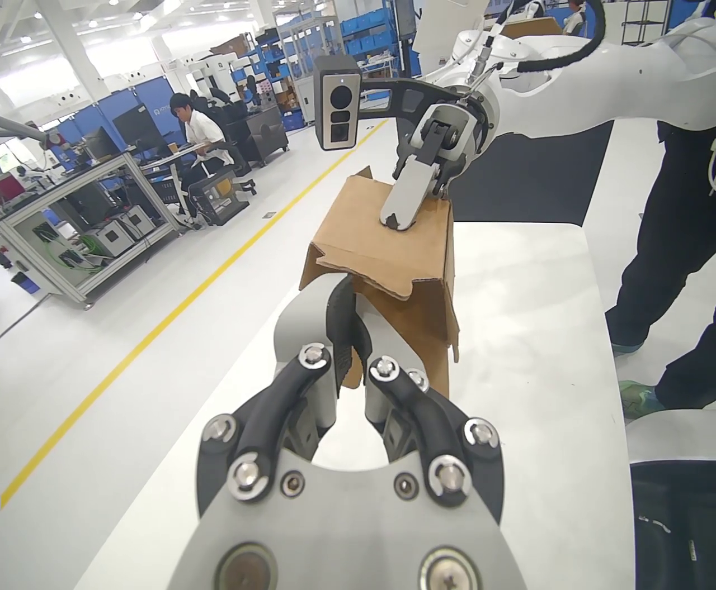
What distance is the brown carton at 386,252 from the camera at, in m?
Roughly 0.163 m.
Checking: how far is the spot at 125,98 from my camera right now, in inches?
Close to 203.2 in.
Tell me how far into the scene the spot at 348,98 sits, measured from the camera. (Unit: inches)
Approximately 8.4 in.
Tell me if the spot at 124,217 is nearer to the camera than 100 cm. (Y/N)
N
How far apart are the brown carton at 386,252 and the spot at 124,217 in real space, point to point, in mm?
3236 mm
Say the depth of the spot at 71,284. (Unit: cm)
That's 214.4 cm.
